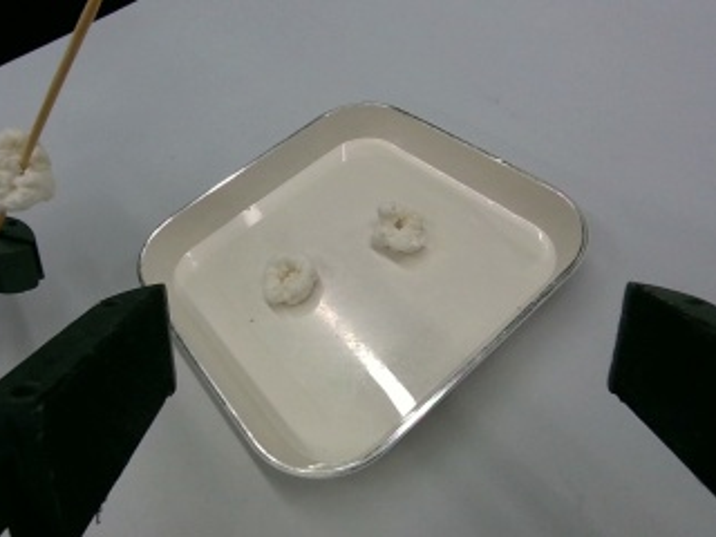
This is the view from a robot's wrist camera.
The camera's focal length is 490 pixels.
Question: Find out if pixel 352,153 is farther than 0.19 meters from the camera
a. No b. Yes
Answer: b

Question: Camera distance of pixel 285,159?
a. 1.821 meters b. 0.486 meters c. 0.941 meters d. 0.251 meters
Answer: d

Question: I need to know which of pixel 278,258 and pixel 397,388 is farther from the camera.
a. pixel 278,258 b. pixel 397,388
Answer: a

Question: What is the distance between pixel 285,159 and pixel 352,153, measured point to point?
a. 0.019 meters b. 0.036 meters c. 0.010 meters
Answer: b

